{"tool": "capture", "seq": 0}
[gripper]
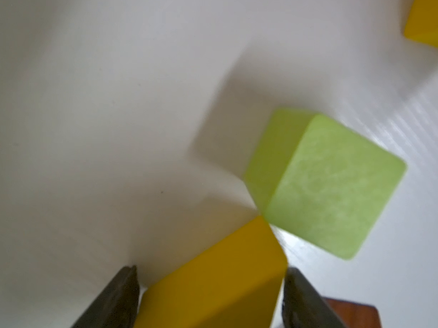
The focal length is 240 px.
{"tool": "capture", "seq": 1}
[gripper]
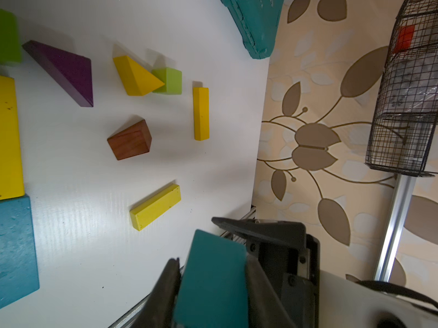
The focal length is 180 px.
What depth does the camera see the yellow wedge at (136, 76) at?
8.1 in

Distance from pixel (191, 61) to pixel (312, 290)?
12.8 in

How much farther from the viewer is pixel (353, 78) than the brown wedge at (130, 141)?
13.2 in

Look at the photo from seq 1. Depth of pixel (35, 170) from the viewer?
6.4 in

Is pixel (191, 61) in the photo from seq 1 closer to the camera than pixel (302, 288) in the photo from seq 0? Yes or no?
no

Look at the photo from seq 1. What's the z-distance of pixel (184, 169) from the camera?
13.4 in

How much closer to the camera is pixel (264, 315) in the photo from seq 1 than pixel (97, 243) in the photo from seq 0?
1.2 in

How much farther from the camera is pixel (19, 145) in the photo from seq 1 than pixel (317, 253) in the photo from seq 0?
1.6 in

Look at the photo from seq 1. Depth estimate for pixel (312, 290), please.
5.5 in

